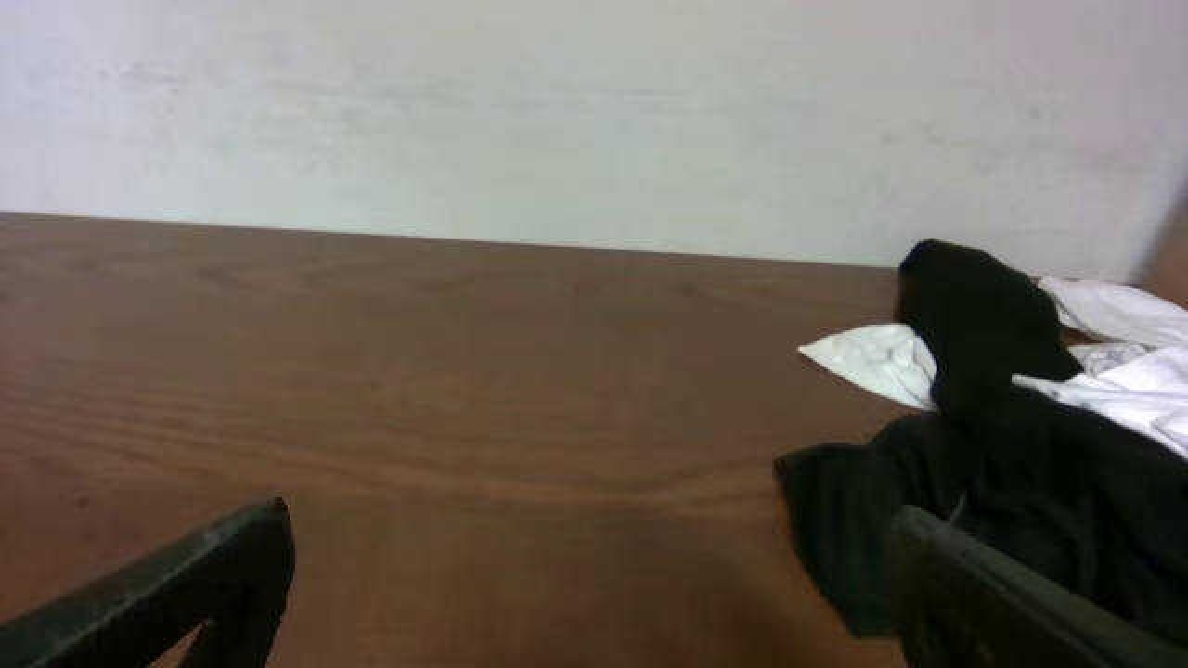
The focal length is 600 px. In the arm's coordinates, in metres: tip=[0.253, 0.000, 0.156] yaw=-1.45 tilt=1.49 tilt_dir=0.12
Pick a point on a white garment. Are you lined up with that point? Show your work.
White garment: pixel (877, 355)
Going straight down, the gripper lands: below the picture
Offset right in the picture ~ 0.219 m
Offset up in the picture ~ 0.326 m
Picture right, in the arm's axes = (cos(yaw), sin(yaw)) = (cos(-1.45), sin(-1.45)) = (0.121, -0.993)
Picture up, in the arm's axes = (-sin(yaw), cos(yaw)) = (0.993, 0.121)
Move = offset right * picture right + offset up * picture up = 0.219 * (0.121, -0.993) + 0.326 * (0.993, 0.121) = (0.350, -0.178) m
Goal = tip + move = (0.253, 0.000) + (0.350, -0.178) = (0.603, -0.178) m
Length of the move = sqrt(0.350**2 + (-0.178)**2) = 0.393 m
Lined up (within 0.02 m)? 0.393 >= 0.02, so no
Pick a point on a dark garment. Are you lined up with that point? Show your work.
Dark garment: pixel (1049, 481)
Going straight down, the gripper lands: below the picture
Offset right in the picture ~ 0.222 m
Offset up in the picture ~ 0.151 m
Picture right, in the arm's axes = (cos(yaw), sin(yaw)) = (cos(-1.45), sin(-1.45)) = (0.121, -0.993)
Picture up, in the arm's axes = (-sin(yaw), cos(yaw)) = (0.993, 0.121)
Move = offset right * picture right + offset up * picture up = 0.222 * (0.121, -0.993) + 0.151 * (0.993, 0.121) = (0.177, -0.202) m
Goal = tip + move = (0.253, 0.000) + (0.177, -0.202) = (0.430, -0.202) m
Length of the move = sqrt(0.177**2 + (-0.202)**2) = 0.269 m
Lined up (within 0.02 m)? 0.269 >= 0.02, so no
